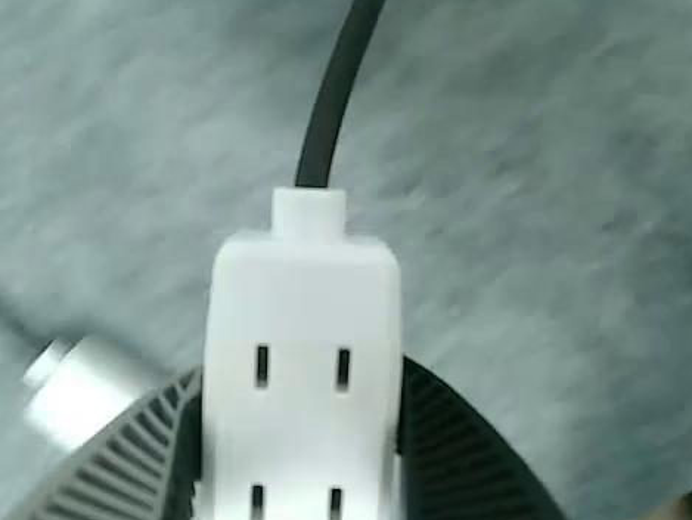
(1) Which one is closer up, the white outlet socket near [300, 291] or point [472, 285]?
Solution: Going with the white outlet socket near [300, 291].
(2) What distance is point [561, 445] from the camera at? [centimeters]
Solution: Maybe 24.2 centimeters.
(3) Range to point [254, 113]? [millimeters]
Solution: Somewhere near 213 millimeters.
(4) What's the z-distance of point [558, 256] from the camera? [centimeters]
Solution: Close to 22.2 centimeters.
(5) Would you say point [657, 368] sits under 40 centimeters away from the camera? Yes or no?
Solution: yes
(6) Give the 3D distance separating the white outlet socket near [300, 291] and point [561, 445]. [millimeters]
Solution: Roughly 170 millimeters in a straight line.
